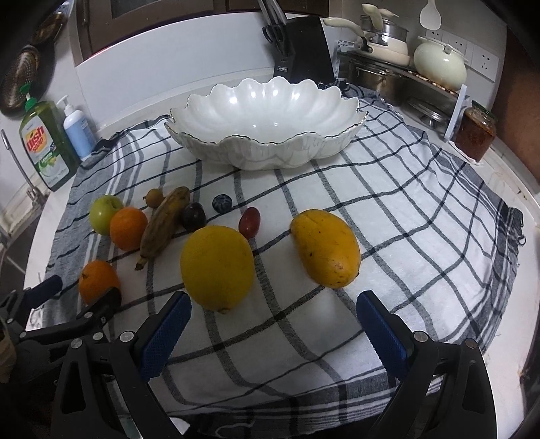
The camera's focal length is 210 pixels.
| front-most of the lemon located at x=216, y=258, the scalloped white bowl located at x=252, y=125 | lemon |
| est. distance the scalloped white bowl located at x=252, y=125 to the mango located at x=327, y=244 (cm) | 26.8 |
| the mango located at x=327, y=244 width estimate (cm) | 4.6 |
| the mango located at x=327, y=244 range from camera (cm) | 14.9 |
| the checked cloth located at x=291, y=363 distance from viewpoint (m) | 0.132 |
